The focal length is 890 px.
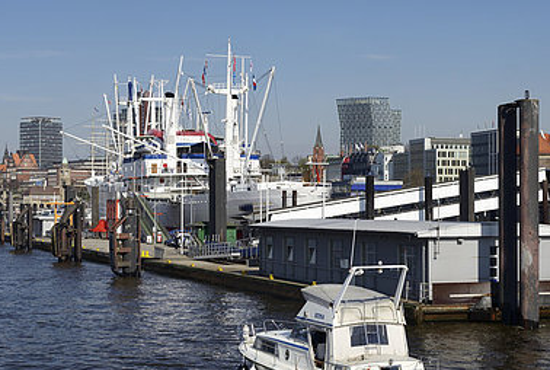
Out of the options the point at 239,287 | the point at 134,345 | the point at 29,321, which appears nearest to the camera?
the point at 134,345

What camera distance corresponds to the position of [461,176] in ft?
234

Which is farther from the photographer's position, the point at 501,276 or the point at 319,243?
the point at 319,243

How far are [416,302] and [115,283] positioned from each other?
3371cm

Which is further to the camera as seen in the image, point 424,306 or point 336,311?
point 424,306

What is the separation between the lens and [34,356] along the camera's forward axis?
4055 centimetres

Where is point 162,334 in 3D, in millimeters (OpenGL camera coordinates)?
(-5722, -7586, -45704)

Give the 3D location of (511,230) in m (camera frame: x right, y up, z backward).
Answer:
(11.54, -2.24, -43.08)

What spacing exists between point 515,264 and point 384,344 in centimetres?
1770

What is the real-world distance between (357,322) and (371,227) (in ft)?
75.6

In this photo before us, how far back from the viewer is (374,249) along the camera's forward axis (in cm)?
4915

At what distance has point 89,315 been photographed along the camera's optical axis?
176 ft

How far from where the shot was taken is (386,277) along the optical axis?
153 ft

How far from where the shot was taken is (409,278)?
4643 cm

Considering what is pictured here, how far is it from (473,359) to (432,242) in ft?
30.7

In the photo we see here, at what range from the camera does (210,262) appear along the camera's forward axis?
260ft

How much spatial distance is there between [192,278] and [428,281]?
31.2 metres

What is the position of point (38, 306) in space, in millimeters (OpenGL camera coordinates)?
(-15258, -7853, -58421)

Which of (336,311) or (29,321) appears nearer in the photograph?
(336,311)

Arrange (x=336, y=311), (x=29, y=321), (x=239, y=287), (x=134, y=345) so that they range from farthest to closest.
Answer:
1. (x=239, y=287)
2. (x=29, y=321)
3. (x=134, y=345)
4. (x=336, y=311)

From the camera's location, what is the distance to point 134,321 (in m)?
50.6

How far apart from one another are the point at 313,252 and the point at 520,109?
17.7 meters

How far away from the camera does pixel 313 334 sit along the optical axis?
28.1 m
